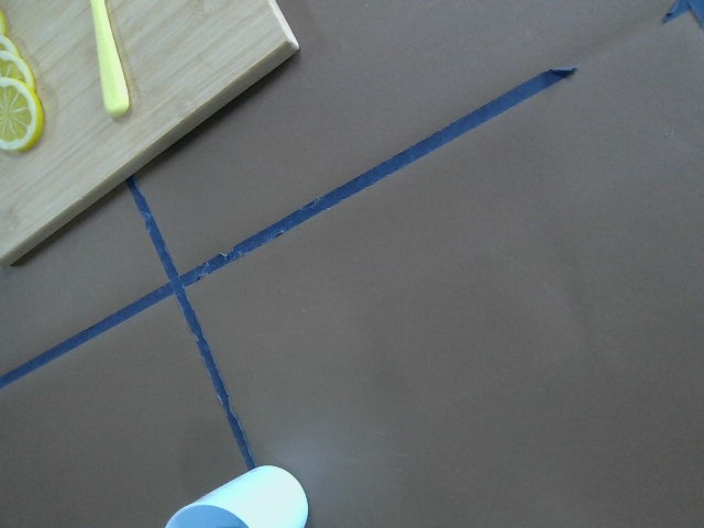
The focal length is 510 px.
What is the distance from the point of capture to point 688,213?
0.30 meters

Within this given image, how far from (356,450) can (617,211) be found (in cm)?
23.5

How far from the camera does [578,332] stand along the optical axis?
12.46 inches

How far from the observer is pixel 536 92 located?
32.0cm

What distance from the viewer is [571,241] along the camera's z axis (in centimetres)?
31.6

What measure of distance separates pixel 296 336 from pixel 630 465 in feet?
0.76

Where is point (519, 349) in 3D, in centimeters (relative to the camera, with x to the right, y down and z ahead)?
(10.7, 5.6, 32.7)

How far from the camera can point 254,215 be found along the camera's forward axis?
382mm

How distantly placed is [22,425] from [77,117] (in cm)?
28.0

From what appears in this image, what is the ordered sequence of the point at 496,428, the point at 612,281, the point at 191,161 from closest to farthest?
1. the point at 612,281
2. the point at 496,428
3. the point at 191,161

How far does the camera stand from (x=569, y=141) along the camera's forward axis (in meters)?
0.32

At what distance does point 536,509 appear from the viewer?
1.072 ft

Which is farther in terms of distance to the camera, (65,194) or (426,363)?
(65,194)

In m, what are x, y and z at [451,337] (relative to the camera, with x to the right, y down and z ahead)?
(0.066, 0.050, 0.340)

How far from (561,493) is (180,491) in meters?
0.29

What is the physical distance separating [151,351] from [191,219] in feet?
0.37

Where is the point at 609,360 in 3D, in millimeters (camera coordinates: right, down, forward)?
(157, 60, 311)

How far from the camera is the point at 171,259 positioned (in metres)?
0.41

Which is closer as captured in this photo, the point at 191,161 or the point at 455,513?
the point at 455,513

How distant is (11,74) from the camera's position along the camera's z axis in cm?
42.1

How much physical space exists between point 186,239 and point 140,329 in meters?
0.09

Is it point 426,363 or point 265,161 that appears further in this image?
point 265,161

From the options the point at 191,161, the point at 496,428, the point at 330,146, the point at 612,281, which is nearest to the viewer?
the point at 612,281
